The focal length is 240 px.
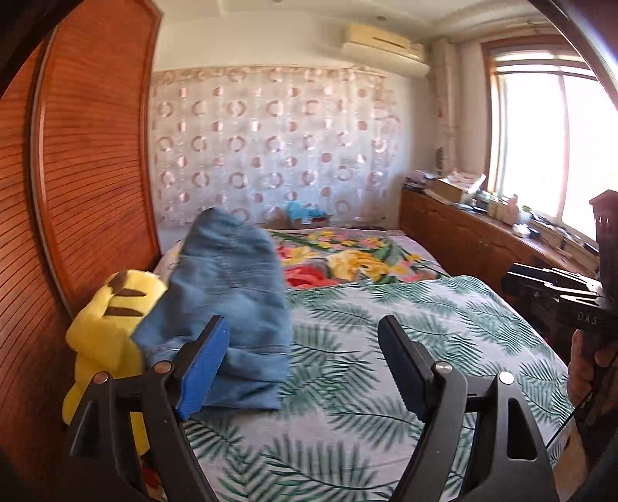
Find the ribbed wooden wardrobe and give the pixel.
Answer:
(77, 173)

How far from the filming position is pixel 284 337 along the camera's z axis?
0.257 meters

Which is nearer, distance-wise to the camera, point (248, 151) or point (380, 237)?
point (380, 237)

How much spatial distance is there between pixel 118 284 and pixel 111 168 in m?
0.478

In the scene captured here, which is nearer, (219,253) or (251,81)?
(219,253)

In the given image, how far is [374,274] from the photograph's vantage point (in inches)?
39.10

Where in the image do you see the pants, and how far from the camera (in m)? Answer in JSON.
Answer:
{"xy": [231, 304], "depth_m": 0.257}

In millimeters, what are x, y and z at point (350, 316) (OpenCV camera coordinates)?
(78, 93, 382)

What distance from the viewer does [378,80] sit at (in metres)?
1.580

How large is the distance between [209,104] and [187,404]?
2013 millimetres

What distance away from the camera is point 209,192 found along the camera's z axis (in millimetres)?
1795

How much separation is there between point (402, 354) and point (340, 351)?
252mm

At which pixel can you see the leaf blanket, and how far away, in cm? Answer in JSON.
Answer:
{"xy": [351, 360], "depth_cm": 30.1}

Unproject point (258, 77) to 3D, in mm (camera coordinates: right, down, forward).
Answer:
(-347, -1433, 1440)

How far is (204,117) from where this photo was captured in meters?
1.508

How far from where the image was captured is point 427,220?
1781 millimetres

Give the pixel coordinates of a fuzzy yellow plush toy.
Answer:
[104, 340]

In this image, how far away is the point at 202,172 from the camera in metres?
1.710

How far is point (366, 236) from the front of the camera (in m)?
1.376

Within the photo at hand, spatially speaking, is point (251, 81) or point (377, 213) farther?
point (377, 213)

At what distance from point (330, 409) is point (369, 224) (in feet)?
6.793
